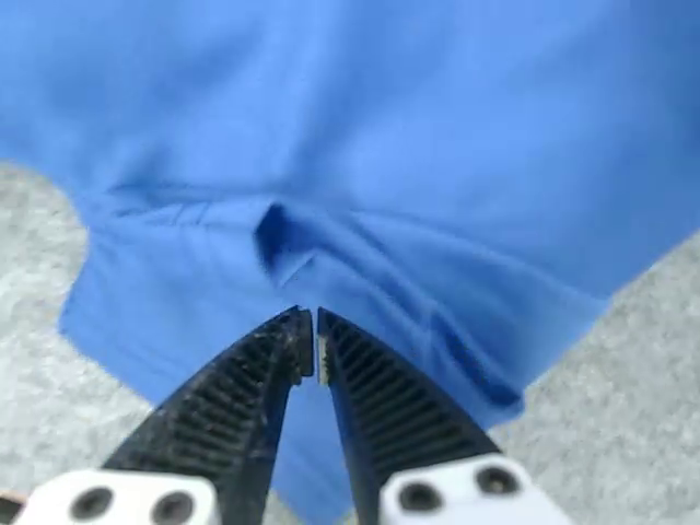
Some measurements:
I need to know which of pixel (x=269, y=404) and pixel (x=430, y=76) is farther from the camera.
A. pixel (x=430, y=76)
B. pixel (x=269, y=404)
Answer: A. pixel (x=430, y=76)
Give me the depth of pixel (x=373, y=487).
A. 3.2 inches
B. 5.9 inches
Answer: A. 3.2 inches
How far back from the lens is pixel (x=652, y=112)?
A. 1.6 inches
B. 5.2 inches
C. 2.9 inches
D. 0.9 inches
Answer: B. 5.2 inches
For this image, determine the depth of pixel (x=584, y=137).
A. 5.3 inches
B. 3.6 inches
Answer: A. 5.3 inches
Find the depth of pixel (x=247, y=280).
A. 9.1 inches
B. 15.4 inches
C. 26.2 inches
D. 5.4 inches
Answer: D. 5.4 inches
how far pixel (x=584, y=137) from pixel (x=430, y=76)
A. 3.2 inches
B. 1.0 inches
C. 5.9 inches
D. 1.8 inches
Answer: D. 1.8 inches
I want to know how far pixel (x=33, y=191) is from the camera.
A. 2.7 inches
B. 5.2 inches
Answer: B. 5.2 inches
